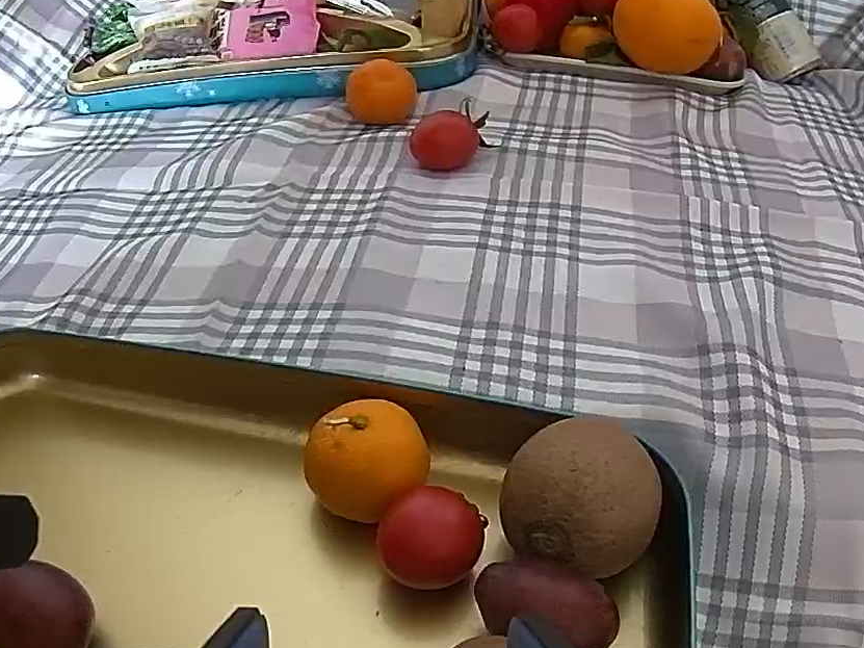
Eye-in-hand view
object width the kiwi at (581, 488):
5.3 centimetres
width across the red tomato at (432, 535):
3.4 centimetres
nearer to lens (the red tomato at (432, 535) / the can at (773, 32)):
The red tomato
